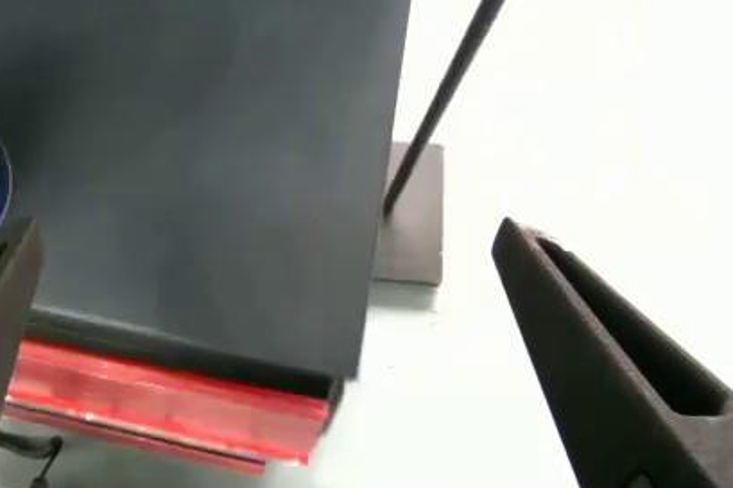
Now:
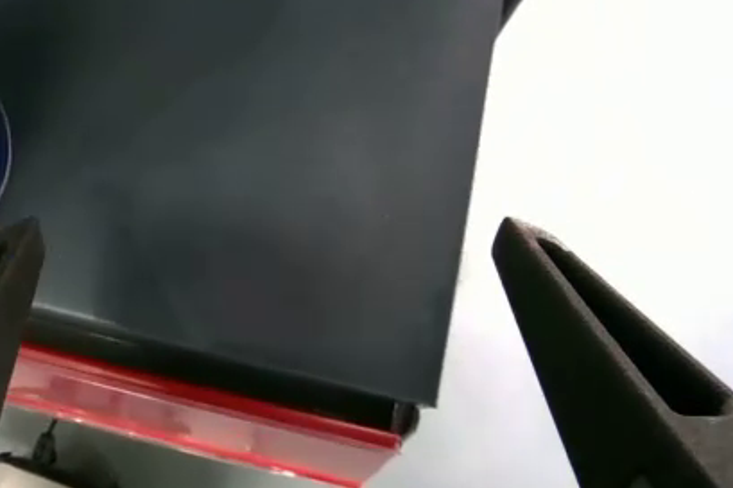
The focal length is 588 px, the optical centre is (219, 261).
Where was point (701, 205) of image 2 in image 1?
[665, 237]
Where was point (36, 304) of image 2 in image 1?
[35, 305]
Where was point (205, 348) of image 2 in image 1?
[169, 332]
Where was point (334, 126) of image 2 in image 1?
[270, 155]
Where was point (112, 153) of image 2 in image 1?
[94, 181]
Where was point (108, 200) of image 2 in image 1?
[91, 217]
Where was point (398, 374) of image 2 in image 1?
[323, 346]
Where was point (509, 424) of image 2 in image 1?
[497, 456]
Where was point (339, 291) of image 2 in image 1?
[276, 283]
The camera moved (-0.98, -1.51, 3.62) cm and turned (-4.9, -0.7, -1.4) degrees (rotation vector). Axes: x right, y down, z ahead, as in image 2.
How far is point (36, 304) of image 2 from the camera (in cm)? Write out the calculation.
Match in image 1: (35, 305)
Lens distortion: small
Without the rotation = (35, 305) rotated by (4.9, 0.7, 1.4) degrees = (43, 250)
Parallax in y = 250 − 304 = -54 px
Pixels from centre = 250 − 261 = -11 px
Depth = (focal length × move down − pixels from centre × move ahead) / parallax = (588 × (-1.51) − (-11) × 3.62) / (-54) = (-887.88 − (-39.82)) / (-54) = -848.06 / (-54) = 15.7 cm
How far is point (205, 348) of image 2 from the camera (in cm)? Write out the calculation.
Match in image 1: (169, 332)
Lens distortion: small
Without the rotation = (169, 332) rotated by (4.9, 0.7, 1.4) degrees = (175, 280)
Parallax in y = 280 − 348 = -68 px
Pixels from centre = 280 − 261 = 19 px
Depth = (focal length × move down − pixels from centre × move ahead) / parallax = (588 × (-1.51) − 19 × 3.62) / (-68) = (-887.88 − 68.78) / (-68) = -956.66 / (-68) = 14.1 cm
